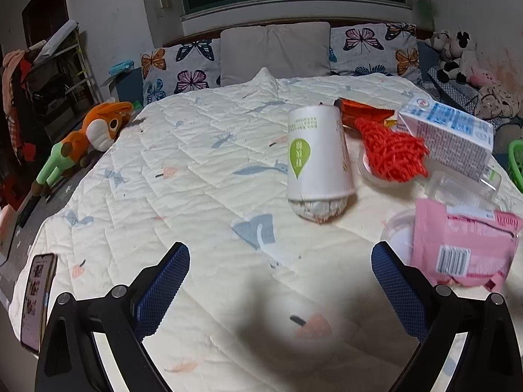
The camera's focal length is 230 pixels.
the depth move for the orange plush toy to reach the white paper cup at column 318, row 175, relative to the camera, is closer
Pushing the pink wrapper to the orange plush toy moves it, in depth from the camera, farther
Vertical direction in the photo, the orange plush toy to the pink wrapper: down.
To reach the horizontal middle of the picture, the pink wrapper must slide left.
Since the orange plush toy won't move, the pink wrapper must go to the left in the image to meet it.
Since the pink wrapper won't move, the white paper cup must go to the right in the image to meet it.
In image terms, the vertical direction the pink wrapper must move to reach the white paper cup is up.
